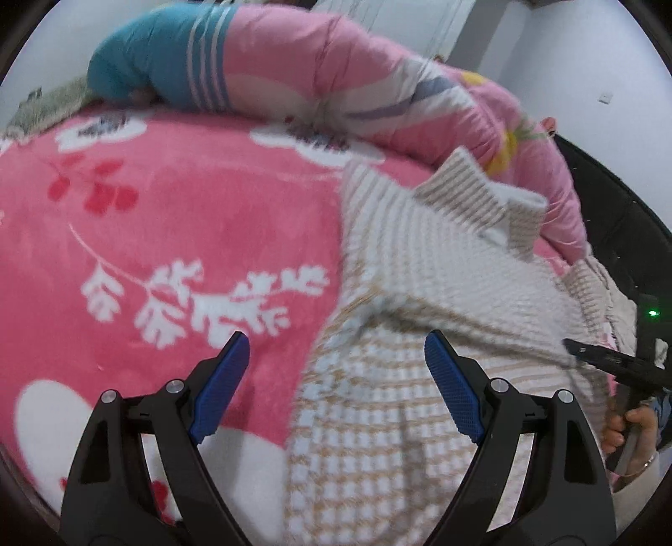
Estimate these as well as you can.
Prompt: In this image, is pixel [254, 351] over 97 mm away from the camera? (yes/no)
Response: Yes

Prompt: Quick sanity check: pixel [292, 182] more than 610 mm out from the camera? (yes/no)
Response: No

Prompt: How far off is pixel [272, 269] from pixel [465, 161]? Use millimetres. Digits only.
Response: 315

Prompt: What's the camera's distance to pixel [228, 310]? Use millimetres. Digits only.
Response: 152

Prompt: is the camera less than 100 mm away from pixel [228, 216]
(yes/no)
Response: No

